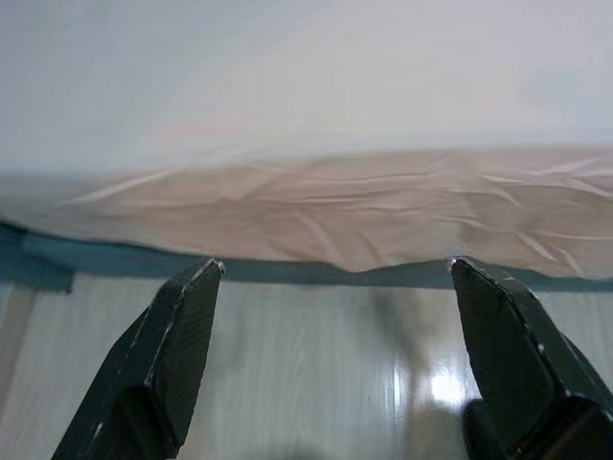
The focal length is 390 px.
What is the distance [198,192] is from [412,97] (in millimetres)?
214

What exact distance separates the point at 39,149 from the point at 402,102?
0.37m

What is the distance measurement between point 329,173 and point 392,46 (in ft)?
0.47

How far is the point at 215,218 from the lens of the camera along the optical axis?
40.5 cm

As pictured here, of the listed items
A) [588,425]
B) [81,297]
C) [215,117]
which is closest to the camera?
[588,425]

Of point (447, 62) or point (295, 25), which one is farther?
point (295, 25)

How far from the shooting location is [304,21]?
408mm

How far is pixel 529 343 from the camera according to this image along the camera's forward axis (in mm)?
72

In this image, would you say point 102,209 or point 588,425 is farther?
point 102,209

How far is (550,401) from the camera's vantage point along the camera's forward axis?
6.6cm

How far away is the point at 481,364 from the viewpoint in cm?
9.0

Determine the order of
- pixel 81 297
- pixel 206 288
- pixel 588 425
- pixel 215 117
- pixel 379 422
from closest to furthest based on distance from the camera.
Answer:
pixel 588 425
pixel 206 288
pixel 215 117
pixel 379 422
pixel 81 297

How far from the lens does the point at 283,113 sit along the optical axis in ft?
1.20

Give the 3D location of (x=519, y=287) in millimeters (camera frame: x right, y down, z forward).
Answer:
(46, 13, 84)

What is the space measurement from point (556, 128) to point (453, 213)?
104mm

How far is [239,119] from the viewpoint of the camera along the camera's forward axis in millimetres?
374

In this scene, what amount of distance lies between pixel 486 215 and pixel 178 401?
33.8cm

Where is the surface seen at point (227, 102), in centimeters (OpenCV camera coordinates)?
(-8.0, -12.5, 38.5)

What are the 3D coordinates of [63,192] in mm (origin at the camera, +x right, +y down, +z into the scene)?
(-255, -38, 405)

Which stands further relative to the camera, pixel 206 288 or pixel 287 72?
pixel 287 72

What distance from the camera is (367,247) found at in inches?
16.49

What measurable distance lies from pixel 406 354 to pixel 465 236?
1.116 feet

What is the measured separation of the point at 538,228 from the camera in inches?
14.59
